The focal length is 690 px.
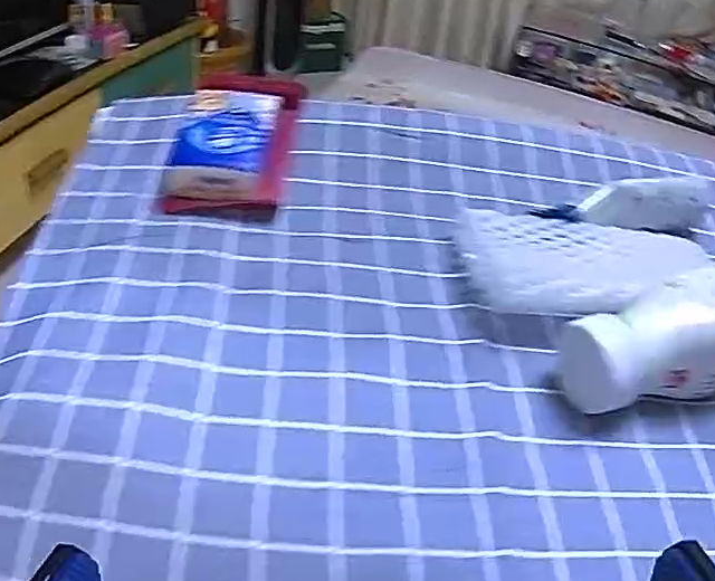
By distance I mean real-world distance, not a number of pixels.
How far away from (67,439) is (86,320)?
72 millimetres

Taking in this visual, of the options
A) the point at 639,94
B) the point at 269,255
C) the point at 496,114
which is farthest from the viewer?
the point at 639,94

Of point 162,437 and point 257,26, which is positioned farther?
point 257,26

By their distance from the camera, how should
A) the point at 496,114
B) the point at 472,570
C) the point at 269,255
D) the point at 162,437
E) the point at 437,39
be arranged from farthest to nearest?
the point at 437,39 → the point at 496,114 → the point at 269,255 → the point at 162,437 → the point at 472,570

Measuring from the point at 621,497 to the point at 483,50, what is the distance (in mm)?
2758

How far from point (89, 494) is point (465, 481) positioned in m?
0.14

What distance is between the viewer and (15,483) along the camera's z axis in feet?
0.70

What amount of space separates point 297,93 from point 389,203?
0.10 m

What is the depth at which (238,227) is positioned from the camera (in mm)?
364

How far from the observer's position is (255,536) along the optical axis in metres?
0.21

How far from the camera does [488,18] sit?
266.9 cm

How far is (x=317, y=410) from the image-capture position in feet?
0.87

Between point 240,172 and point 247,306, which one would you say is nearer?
point 247,306

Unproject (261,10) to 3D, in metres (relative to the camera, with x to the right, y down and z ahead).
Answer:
(-0.340, -1.008, 2.310)

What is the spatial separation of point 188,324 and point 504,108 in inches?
78.76

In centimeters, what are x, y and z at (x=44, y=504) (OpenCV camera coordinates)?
(-10.8, 7.1, 21.0)

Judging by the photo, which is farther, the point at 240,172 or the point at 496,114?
the point at 496,114

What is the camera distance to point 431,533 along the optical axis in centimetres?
22.4

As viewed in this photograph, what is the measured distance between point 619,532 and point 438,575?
2.88 inches

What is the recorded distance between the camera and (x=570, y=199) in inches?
16.71

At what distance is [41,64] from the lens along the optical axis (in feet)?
5.05

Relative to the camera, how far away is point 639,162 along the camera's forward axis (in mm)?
456

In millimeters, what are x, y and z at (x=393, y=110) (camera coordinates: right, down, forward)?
(24, -122, 455)
